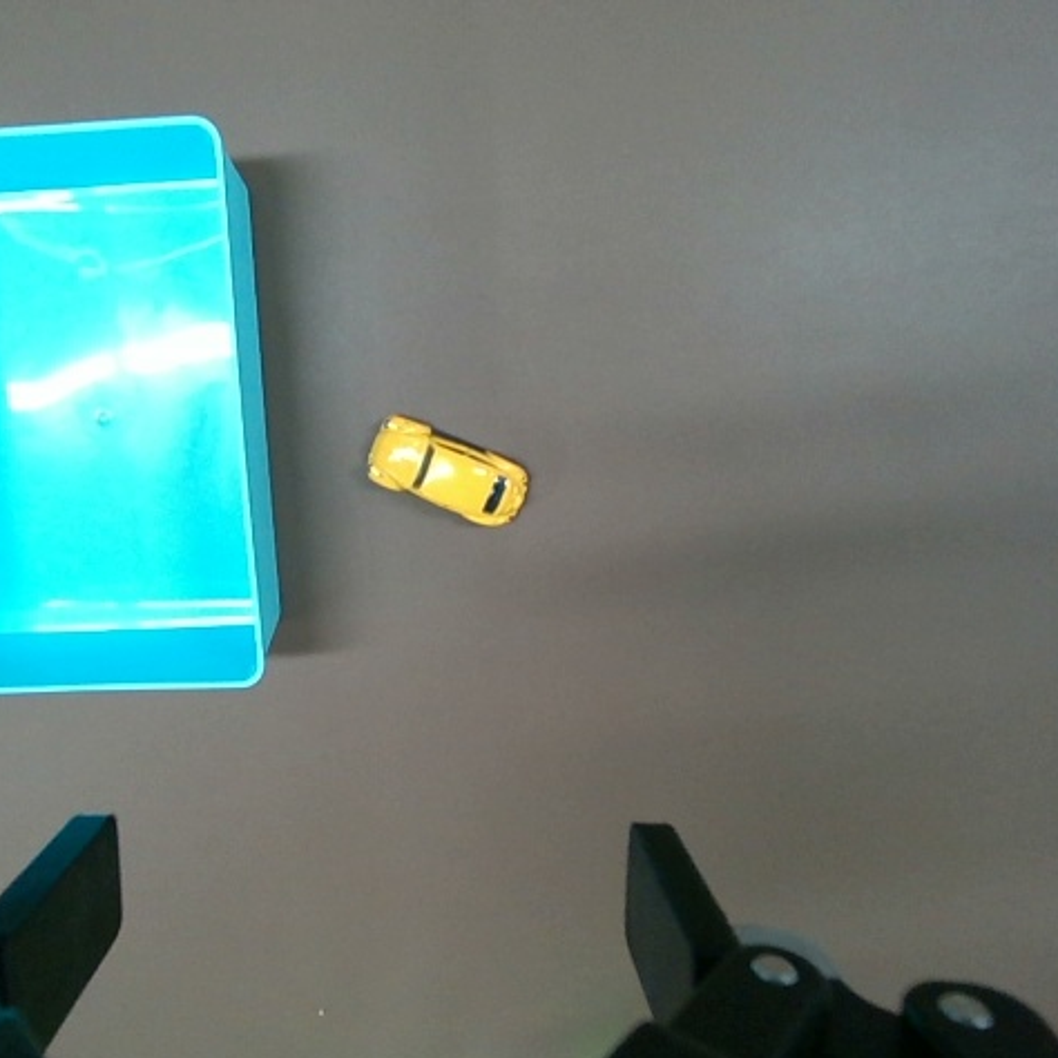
For someone being photographed and looking back at this camera, is the turquoise bin @ 32,291 on their right or left? Answer in JSON.

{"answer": "right"}

For the turquoise bin @ 32,291 to be kept by the crop, which half of the frame should be trimmed off, right or left? Answer in JSON.

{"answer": "right"}

